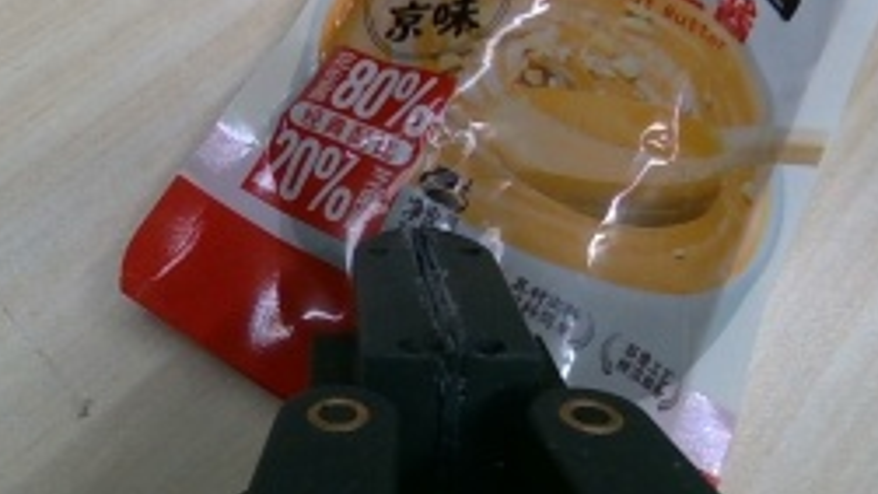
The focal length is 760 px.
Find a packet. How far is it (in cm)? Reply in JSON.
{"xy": [554, 78], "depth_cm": 11.5}
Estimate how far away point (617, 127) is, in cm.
11.4
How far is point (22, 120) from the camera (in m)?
0.13
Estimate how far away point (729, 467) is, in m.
0.12
